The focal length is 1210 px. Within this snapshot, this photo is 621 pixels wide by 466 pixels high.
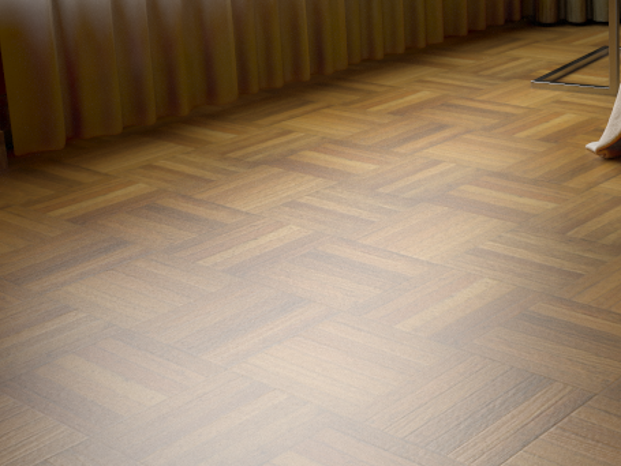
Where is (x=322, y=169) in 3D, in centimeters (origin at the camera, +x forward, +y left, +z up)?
(292, -3, 15)

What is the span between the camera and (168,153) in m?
3.16

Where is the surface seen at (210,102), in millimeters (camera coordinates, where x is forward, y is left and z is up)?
(3455, 282, 371)

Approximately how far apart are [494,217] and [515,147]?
509 millimetres

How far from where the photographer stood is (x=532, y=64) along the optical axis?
3826mm

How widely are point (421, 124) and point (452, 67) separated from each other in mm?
696

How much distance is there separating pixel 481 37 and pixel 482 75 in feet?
2.00

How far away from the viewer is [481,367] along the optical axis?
188cm

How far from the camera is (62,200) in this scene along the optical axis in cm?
285

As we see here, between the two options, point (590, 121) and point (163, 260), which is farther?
point (590, 121)

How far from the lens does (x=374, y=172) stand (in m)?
2.87

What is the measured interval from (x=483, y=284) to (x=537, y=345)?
10.6 inches

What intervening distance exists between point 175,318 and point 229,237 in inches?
15.4

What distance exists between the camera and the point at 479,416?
1.74 metres

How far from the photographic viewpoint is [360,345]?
1996mm

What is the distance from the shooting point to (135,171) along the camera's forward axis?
3.03 m

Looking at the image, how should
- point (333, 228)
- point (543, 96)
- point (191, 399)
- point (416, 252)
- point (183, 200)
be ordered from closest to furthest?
1. point (191, 399)
2. point (416, 252)
3. point (333, 228)
4. point (183, 200)
5. point (543, 96)

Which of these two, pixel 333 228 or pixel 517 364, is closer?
pixel 517 364

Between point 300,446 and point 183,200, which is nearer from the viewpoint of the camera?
point 300,446

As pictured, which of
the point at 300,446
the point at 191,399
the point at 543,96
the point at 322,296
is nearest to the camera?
the point at 300,446

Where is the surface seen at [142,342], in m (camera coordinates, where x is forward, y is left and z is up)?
(2.08, 0.28, -0.18)

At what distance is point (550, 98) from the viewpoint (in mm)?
3398

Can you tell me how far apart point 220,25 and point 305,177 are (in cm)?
72
